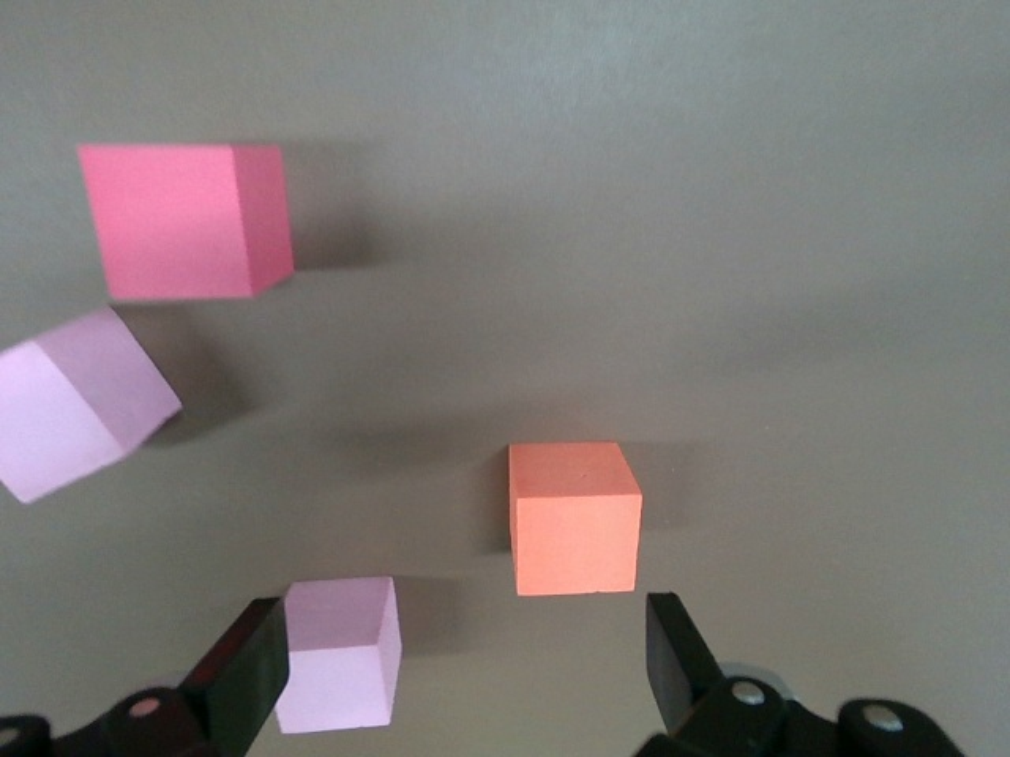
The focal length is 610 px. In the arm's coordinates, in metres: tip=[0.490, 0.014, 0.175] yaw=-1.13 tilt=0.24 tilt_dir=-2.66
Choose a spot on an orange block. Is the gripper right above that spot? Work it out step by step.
Orange block: pixel (573, 492)
Spot straight below the gripper: (480, 374)
Gap right in the image ≈ 0.045 m
Gap up in the image ≈ -0.045 m
Image right, in the arm's axes = (cos(yaw), sin(yaw)) = (cos(-1.13), sin(-1.13)) = (0.427, -0.904)
Image up, in the arm's axes = (-sin(yaw), cos(yaw)) = (0.904, 0.427)
Move = gap right × image right + gap up × image up = 0.045 × (0.427, -0.904) + (-0.045) × (0.904, 0.427) = (-0.021, -0.060) m
Target = tip + move = (0.490, 0.014) + (-0.021, -0.060) = (0.469, -0.046) m
Distance to move = √((-0.021)² + (-0.060)²) = 0.064 m
Lined up (within 0.02 m)? 0.064 ≥ 0.02, so no
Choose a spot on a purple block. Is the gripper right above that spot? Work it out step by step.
Purple block: pixel (82, 393)
Spot straight below the gripper: (480, 374)
Gap right in the image ≈ -0.176 m
Gap up in the image ≈ 0.017 m (measured in the arm's xy plane; from this camera angle, the point appears below the landing spot)
Image right, in the arm's axes = (cos(yaw), sin(yaw)) = (cos(-1.13), sin(-1.13)) = (0.427, -0.904)
Image up, in the arm's axes = (-sin(yaw), cos(yaw)) = (0.904, 0.427)
Move = gap right × image right + gap up × image up = -0.176 × (0.427, -0.904) + 0.017 × (0.904, 0.427) = (-0.060, 0.166) m
Target = tip + move = (0.490, 0.014) + (-0.060, 0.166) = (0.430, 0.180) m
Distance to move = √((-0.060)² + 0.166²) = 0.177 m
Lined up (within 0.02 m)? 0.177 ≥ 0.02, so no
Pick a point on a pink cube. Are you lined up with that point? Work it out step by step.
Pink cube: pixel (191, 216)
Spot straight below the gripper: (480, 374)
Gap right in the image ≈ -0.111 m
Gap up in the image ≈ 0.092 m
Image right, in the arm's axes = (cos(yaw), sin(yaw)) = (cos(-1.13), sin(-1.13)) = (0.427, -0.904)
Image up, in the arm's axes = (-sin(yaw), cos(yaw)) = (0.904, 0.427)
Move = gap right × image right + gap up × image up = -0.111 × (0.427, -0.904) + 0.092 × (0.904, 0.427) = (0.036, 0.140) m
Target = tip + move = (0.490, 0.014) + (0.036, 0.140) = (0.526, 0.154) m
Distance to move = √(0.036² + 0.140²) = 0.145 m
Lined up (within 0.02 m)? 0.145 ≥ 0.02, so no
